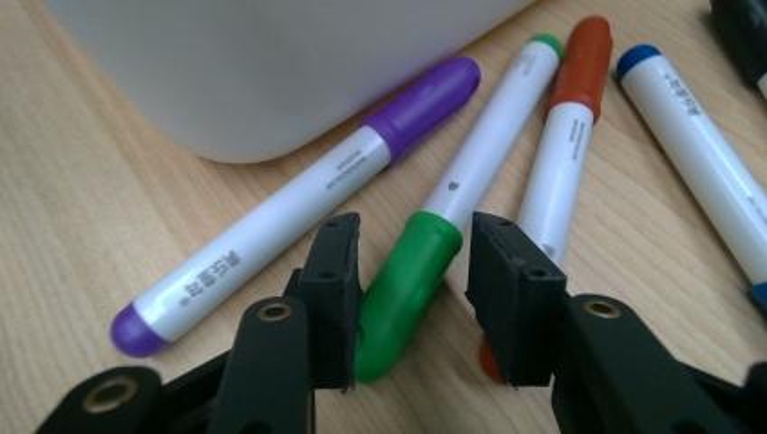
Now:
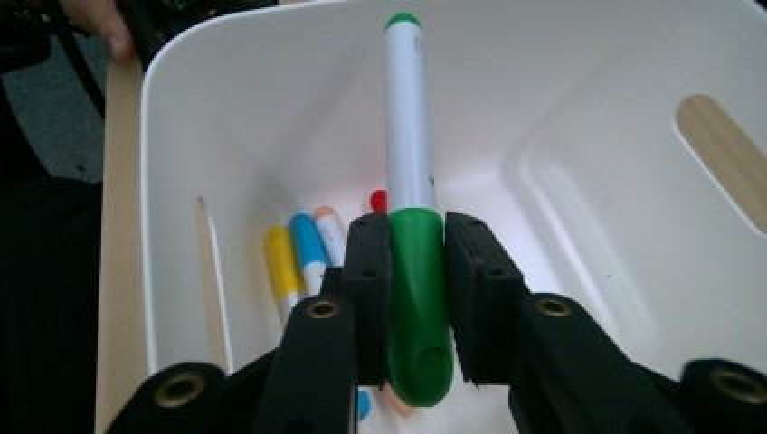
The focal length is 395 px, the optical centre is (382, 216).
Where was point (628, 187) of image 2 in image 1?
out of view
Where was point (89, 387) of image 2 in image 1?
out of view
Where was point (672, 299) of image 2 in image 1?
out of view
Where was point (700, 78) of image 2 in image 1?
out of view
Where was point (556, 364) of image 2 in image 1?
on the gripper
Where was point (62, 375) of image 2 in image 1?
out of view
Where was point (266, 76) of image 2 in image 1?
out of view
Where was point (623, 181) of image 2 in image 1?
out of view
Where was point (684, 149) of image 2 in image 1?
out of view
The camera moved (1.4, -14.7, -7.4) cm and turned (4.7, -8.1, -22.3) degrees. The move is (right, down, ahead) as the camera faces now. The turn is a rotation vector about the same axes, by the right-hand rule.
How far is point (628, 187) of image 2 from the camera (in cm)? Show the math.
Same point in image 1: out of view, so can't triangulate
Estimated depth: about 24.6 cm
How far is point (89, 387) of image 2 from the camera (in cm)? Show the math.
Same point in image 1: out of view, so can't triangulate
Estimated depth: about 25.7 cm
